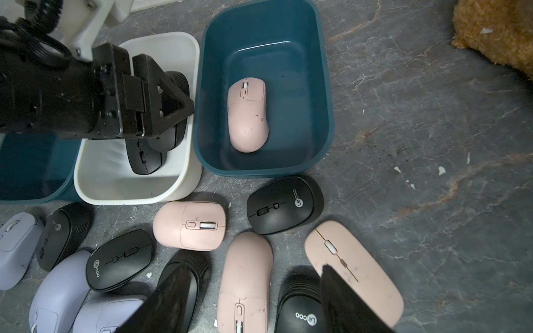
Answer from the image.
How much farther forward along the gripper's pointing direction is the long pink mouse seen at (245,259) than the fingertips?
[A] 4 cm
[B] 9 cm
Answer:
[B] 9 cm
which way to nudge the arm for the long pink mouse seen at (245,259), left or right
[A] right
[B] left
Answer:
[B] left
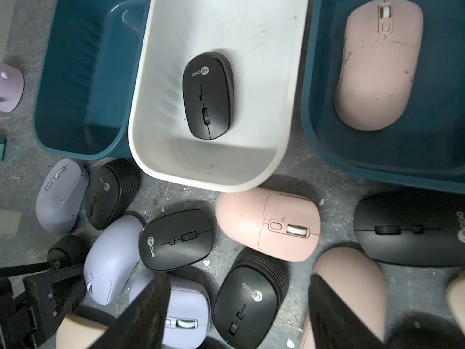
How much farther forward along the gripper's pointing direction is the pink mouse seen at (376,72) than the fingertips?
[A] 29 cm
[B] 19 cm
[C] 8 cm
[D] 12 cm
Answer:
[D] 12 cm
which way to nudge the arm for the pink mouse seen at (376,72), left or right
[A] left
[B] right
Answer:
[B] right
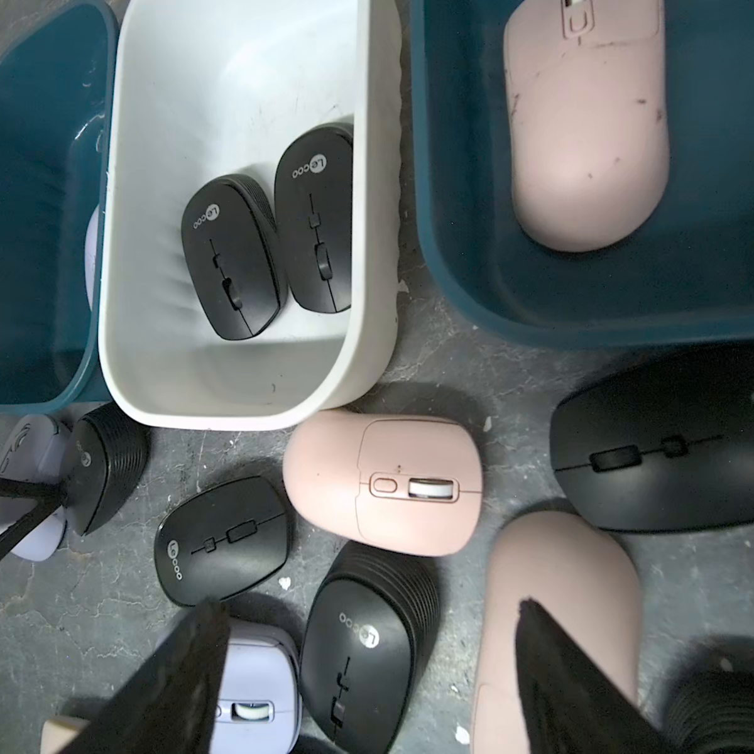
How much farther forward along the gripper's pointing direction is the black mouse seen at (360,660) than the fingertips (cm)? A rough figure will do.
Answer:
5 cm
